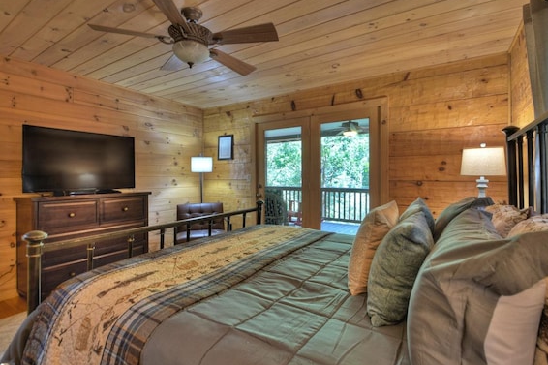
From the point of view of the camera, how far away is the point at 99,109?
3.44 m

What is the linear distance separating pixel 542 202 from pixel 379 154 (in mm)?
2122

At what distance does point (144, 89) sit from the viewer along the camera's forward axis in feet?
12.3

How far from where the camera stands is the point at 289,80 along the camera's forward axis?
347 cm

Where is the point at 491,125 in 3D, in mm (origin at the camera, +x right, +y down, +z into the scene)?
(2108, -559, 2869)

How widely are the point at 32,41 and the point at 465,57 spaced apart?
13.1ft

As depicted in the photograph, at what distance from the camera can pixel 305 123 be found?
388 centimetres

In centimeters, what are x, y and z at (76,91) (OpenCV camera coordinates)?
(-229, -106, 322)

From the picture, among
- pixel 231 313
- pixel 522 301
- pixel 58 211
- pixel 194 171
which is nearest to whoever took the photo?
pixel 522 301

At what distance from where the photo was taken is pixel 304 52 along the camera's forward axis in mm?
2683

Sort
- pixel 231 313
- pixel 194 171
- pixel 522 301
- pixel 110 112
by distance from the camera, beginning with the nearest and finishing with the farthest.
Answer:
pixel 522 301
pixel 231 313
pixel 110 112
pixel 194 171

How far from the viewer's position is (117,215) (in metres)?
3.13

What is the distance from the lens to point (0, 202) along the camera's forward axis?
271cm

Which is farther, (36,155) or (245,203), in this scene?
(245,203)

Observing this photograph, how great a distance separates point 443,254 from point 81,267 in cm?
324

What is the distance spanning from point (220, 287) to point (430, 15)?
7.56ft

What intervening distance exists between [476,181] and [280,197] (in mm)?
2317

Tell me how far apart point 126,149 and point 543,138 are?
3.79 meters

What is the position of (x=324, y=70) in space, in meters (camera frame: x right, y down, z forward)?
(0.55, -1.23, 3.13)

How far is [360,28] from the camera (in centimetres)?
225

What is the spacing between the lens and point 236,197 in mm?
4528

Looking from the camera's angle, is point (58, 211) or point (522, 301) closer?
point (522, 301)

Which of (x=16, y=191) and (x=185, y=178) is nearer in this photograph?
(x=16, y=191)
